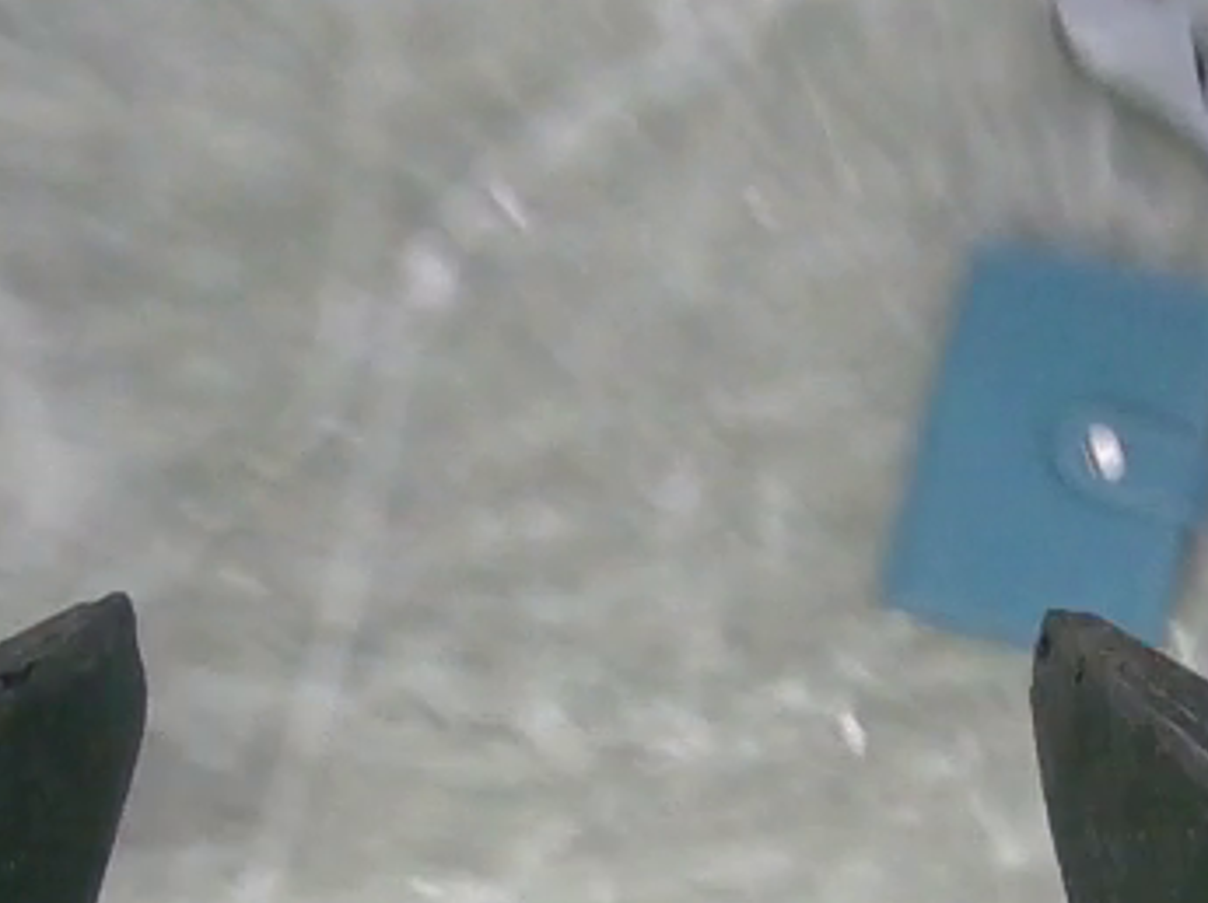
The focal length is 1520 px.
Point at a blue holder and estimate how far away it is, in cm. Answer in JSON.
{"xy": [1059, 502], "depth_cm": 41.7}
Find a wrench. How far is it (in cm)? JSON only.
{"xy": [1192, 50], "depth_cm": 42.8}
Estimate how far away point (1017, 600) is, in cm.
41.4
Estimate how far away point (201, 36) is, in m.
0.505
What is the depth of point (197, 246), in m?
0.490
